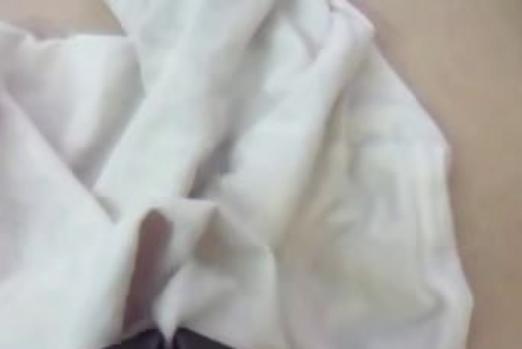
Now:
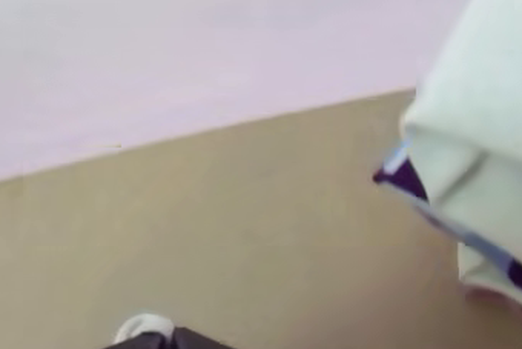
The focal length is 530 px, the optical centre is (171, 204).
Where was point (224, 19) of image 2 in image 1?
out of view
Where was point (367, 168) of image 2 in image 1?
out of view
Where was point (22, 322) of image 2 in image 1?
out of view
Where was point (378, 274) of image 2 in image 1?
out of view
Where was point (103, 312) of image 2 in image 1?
out of view
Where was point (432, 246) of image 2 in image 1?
out of view
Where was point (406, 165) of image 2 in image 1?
out of view
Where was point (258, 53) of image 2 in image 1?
out of view
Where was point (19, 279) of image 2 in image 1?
out of view
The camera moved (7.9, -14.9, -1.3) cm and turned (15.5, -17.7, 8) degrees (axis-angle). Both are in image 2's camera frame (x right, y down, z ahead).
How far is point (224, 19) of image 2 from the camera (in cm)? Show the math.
Same point in image 1: out of view, so can't triangulate
Estimated depth ≈ 33.1 cm
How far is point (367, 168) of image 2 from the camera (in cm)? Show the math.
Same point in image 1: out of view, so can't triangulate
Estimated depth ≈ 26.3 cm
